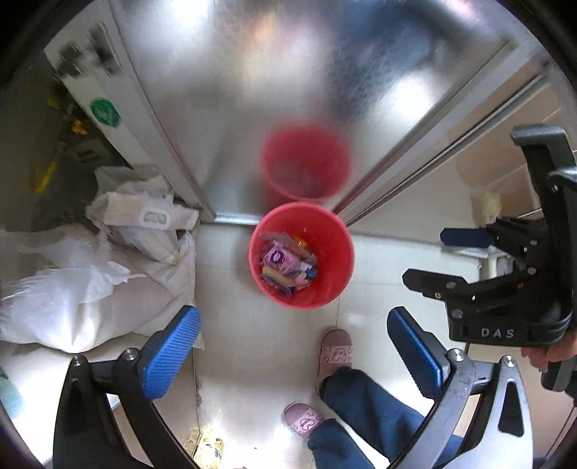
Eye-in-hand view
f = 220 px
what's the real distance the spot at pixel (192, 167) to the spot at pixel (424, 189)
No need to be exact. Don't use digits.
Thirty-nine centimetres
what's the real distance the spot at pixel (370, 241) to the spot at pixel (268, 251)
No need to be exact. Don't use digits.
Thirty-five centimetres
what's the real distance the spot at pixel (309, 131) to the spot at pixel (205, 262)
No need to be exact. Don't use digits.
Fifty-two centimetres
What's the camera's distance to the spot at pixel (370, 241)? No need to be exact. Don't use digits.
Seventy-two centimetres
Please tell me the depth of the spot at pixel (309, 131) as seen from the camera. No need to be exact. Don't use digits.
Twenty-three centimetres
farther from camera: the spot at pixel (192, 167) than the spot at pixel (205, 262)? True or false?
False
Which of the spot at pixel (106, 290) and the spot at pixel (268, 251) is at the greater distance from the camera?
The spot at pixel (268, 251)
